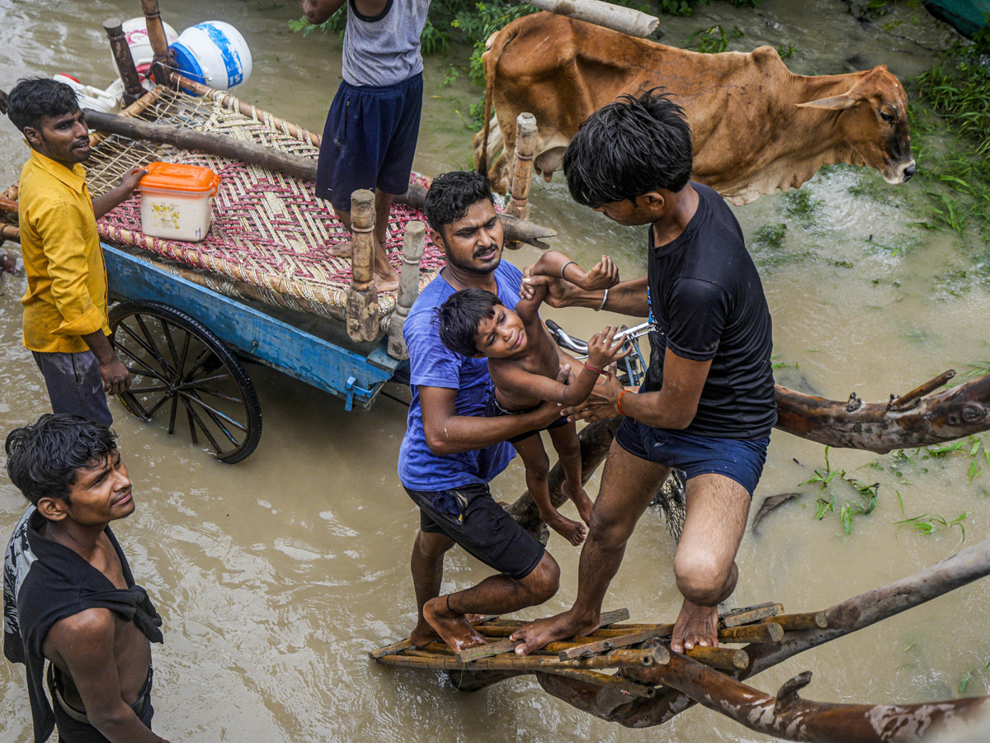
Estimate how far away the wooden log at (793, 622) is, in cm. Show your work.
Opposite edges: (760, 622), (826, 617)
Physical span: about 16.4 cm
Span in pixels = sqrt((826 - 760)^2 + (622 - 617)^2) = 66 px
Focal length: about 790 px
Depth = focal length * physical span / span in pixels = 790 * 16.4 / 66 = 196.3 cm
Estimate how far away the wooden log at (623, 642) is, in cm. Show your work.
Opposite edges: (559, 657), (673, 628)
Physical span: about 36.6 cm
Span in pixels = sqrt((673 - 559)^2 + (657 - 628)^2) = 118 px
Depth = focal length * physical span / span in pixels = 790 * 36.6 / 118 = 245.0 cm
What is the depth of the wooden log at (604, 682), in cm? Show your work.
Opposite edges: (556, 669), (653, 694)
Physical span: about 31.5 cm
Span in pixels = sqrt((653 - 556)^2 + (694 - 669)^2) = 100 px
Depth = focal length * physical span / span in pixels = 790 * 31.5 / 100 = 248.8 cm
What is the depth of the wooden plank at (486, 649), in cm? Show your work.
Opposite edges: (455, 658), (517, 642)
Physical span: about 23.6 cm
Span in pixels = sqrt((517 - 455)^2 + (658 - 642)^2) = 64 px
Depth = focal length * physical span / span in pixels = 790 * 23.6 / 64 = 291.3 cm
